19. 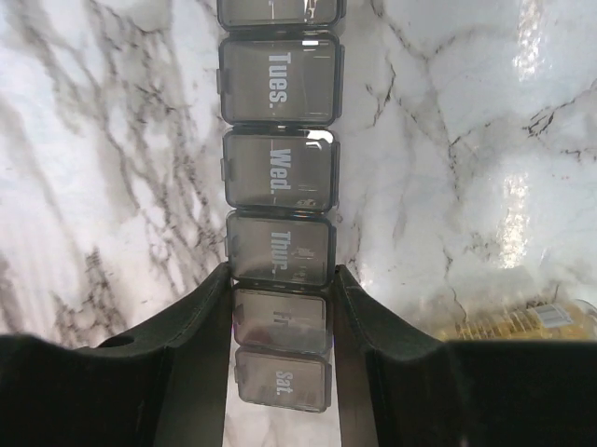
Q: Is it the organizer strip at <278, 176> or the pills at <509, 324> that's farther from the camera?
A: pills
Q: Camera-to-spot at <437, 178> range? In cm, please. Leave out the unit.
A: 17.9
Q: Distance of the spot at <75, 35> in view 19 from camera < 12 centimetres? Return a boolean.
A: false
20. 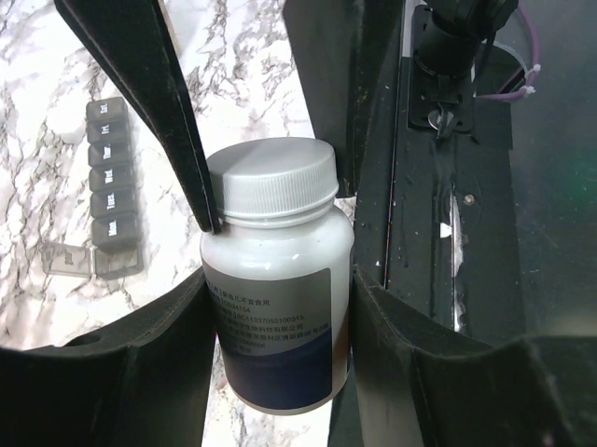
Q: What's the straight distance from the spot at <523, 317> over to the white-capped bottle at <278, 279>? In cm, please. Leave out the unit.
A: 31.0
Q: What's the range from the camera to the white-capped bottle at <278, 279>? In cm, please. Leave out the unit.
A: 9.9
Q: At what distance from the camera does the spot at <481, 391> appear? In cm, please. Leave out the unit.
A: 4.4
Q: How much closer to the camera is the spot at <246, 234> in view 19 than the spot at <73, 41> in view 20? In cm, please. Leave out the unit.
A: 32.5
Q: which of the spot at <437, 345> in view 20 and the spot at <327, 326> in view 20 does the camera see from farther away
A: spot at <327, 326> in view 20
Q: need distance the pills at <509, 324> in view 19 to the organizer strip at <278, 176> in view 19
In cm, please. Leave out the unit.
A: 12.3
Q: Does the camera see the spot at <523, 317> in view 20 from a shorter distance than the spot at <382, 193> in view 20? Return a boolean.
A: true
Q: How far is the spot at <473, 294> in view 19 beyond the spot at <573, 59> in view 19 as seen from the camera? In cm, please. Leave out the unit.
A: 3.4
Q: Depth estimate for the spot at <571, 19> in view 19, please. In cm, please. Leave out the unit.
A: 15.1
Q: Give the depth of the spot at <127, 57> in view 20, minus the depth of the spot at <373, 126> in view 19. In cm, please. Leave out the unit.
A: -11.3
